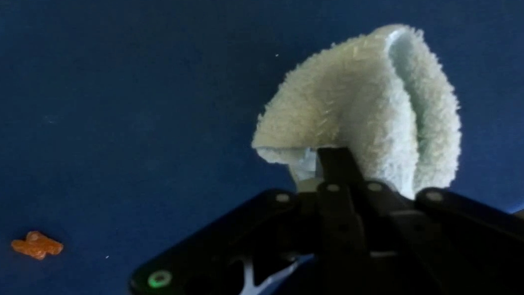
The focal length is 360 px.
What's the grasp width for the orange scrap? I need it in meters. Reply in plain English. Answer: The orange scrap has a width of 0.02 m.
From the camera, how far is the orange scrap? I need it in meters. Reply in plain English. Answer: Measured from the camera, the orange scrap is 0.31 m away.
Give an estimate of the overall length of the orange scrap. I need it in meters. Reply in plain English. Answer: Lengthwise, the orange scrap comes in at around 0.04 m.
